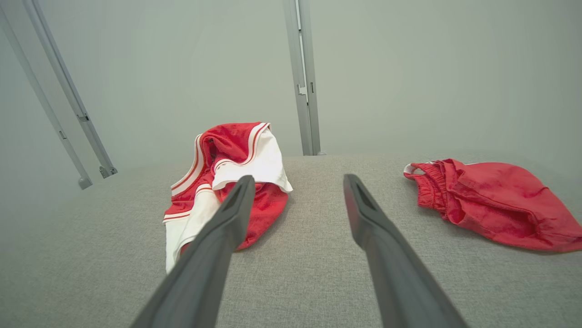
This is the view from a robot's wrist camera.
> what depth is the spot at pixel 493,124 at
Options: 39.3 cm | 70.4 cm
70.4 cm
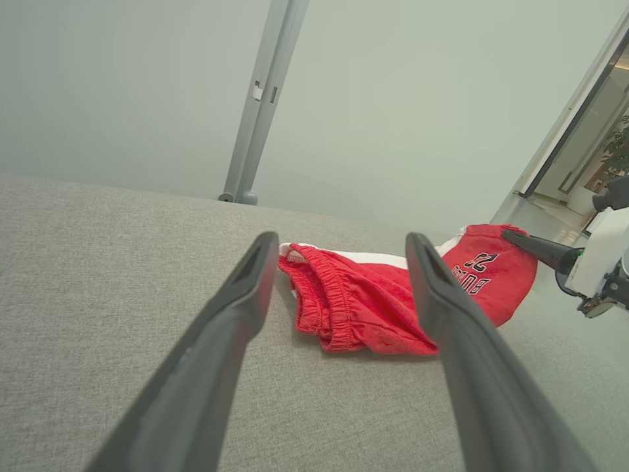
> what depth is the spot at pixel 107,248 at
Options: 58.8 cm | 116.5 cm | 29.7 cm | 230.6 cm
29.7 cm
